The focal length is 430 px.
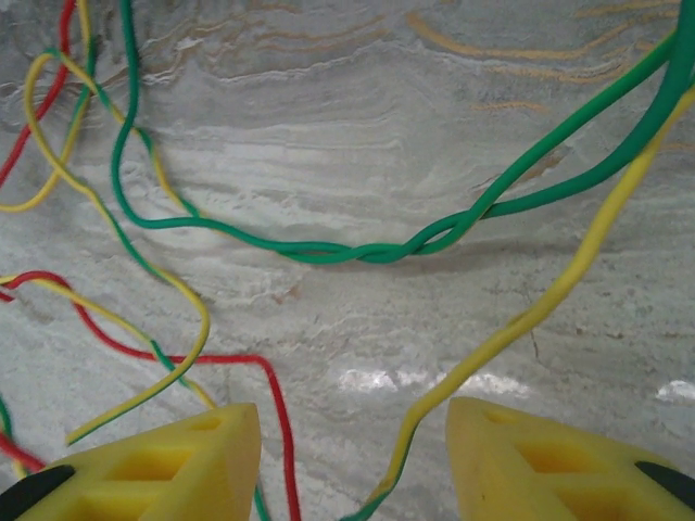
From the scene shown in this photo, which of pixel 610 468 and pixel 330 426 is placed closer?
pixel 610 468

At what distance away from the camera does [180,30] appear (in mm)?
142

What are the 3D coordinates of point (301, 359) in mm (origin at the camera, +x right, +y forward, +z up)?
(-16, 145, -34)

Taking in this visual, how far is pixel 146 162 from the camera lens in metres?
0.160

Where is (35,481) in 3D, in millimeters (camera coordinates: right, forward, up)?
(-46, 61, -32)

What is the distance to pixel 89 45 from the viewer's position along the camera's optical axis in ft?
0.523

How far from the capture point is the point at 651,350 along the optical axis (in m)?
0.099

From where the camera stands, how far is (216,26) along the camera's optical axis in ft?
0.444

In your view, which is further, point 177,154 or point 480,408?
point 177,154

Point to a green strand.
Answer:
(358, 253)

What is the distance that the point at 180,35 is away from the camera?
142 mm

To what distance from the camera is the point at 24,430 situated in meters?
0.241

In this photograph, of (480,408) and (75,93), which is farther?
(75,93)

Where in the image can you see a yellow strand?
(543, 306)

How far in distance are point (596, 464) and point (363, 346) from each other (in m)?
0.077

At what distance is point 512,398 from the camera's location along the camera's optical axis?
116 millimetres

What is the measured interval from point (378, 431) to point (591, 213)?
0.090 m

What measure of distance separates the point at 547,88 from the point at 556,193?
0.025m

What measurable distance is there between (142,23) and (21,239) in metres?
0.129

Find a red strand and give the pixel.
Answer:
[285, 434]
